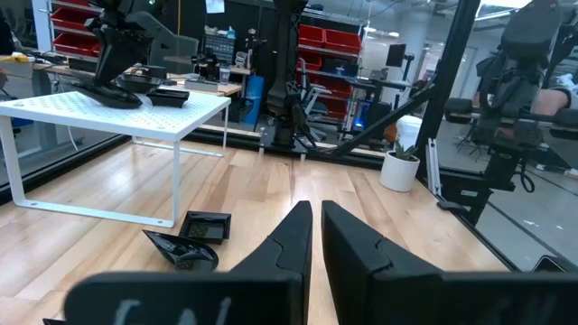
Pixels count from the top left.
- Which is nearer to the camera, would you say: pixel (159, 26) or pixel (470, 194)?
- pixel (159, 26)
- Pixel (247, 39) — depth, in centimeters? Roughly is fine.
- 340 centimeters
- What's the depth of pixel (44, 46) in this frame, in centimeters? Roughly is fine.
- 310 centimeters
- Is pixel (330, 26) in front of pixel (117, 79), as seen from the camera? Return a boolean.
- false
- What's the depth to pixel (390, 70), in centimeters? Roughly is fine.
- 339 centimeters
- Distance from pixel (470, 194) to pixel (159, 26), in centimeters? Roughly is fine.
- 82 centimeters
